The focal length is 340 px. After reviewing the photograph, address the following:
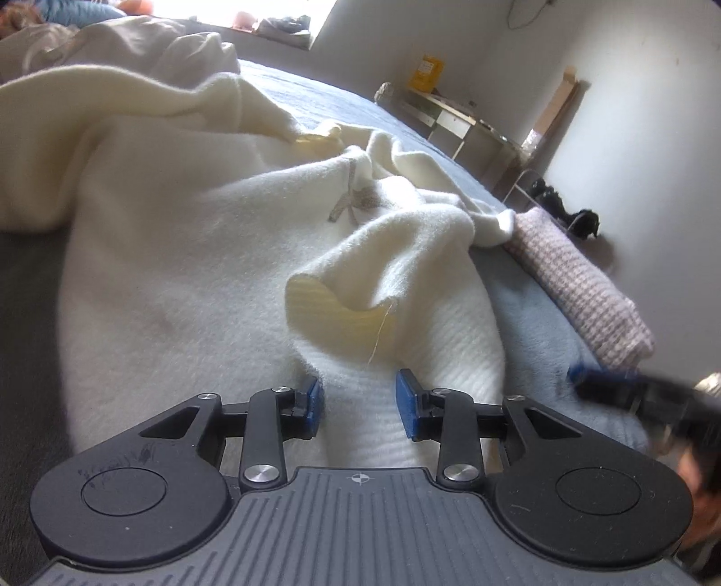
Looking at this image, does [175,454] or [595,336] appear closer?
[175,454]

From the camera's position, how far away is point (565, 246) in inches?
16.24

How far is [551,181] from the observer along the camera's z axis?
1.594 meters

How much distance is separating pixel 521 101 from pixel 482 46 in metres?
0.590

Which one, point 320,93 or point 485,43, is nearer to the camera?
point 320,93

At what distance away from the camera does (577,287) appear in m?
0.381

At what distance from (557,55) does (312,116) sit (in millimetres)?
1938

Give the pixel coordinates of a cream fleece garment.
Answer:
(203, 270)

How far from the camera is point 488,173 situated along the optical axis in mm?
1795

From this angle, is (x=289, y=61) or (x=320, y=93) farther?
(x=289, y=61)

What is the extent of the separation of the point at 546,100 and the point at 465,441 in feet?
7.225

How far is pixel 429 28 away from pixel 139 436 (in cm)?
248.1

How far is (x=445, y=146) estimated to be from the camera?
173.4cm

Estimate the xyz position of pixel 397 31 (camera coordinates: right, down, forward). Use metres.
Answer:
(0.225, -1.694, 1.679)

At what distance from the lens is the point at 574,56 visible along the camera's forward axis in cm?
134.1

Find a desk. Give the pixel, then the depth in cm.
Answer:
(455,121), 164.2 cm

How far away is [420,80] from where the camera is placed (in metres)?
1.857

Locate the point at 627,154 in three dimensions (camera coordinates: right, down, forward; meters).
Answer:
(1.315, -0.696, 1.177)

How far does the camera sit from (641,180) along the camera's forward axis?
1132mm
